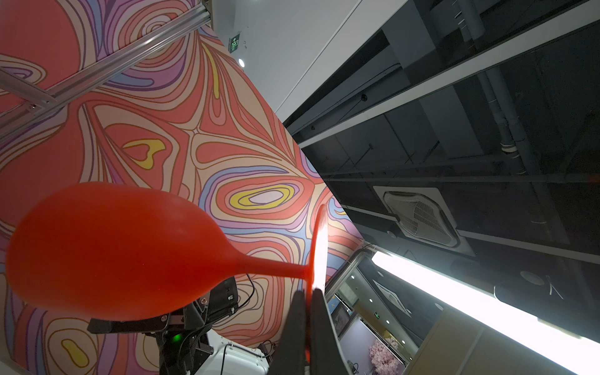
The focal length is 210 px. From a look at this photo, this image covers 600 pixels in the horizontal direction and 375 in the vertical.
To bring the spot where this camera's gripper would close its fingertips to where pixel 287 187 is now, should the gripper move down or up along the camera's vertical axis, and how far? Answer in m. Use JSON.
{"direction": "up", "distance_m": 0.039}

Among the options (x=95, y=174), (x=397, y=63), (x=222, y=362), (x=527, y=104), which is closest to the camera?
(x=222, y=362)

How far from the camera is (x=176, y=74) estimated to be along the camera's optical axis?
67.4 cm

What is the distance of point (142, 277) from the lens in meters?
0.107

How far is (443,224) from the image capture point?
2300 mm

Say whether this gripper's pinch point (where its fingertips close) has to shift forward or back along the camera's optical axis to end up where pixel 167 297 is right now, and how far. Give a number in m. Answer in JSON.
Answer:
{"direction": "forward", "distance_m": 0.019}

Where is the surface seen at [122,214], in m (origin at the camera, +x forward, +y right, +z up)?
(0.114, -0.098, -0.015)

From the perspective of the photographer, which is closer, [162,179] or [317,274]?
[317,274]

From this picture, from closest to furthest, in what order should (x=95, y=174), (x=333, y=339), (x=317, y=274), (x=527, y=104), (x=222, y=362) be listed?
(x=333, y=339) → (x=317, y=274) → (x=222, y=362) → (x=95, y=174) → (x=527, y=104)

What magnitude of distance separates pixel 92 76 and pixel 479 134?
229.5 centimetres

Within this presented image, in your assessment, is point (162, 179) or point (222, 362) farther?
point (162, 179)

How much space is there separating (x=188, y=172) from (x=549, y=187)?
2180 mm

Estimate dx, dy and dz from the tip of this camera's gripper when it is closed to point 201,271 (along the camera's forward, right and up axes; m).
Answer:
(0.024, -0.056, 0.005)

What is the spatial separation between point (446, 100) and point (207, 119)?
182.2cm

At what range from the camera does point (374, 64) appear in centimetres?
222.9

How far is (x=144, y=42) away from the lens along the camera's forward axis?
2.055 feet

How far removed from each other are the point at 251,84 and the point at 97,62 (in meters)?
0.426

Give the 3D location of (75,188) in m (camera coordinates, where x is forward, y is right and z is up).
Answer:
(0.123, -0.134, -0.002)

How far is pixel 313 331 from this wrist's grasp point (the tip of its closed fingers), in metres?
0.026

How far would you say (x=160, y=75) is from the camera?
65.8cm

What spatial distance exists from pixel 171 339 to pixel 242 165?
508 millimetres

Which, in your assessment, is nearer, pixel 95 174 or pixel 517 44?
pixel 95 174

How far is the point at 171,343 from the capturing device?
0.314 meters

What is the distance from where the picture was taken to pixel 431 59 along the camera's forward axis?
63.97 inches

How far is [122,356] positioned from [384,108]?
2.088m

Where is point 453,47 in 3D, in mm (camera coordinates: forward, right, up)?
(1611, 1165, 985)

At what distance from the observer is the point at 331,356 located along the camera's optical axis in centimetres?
6.0
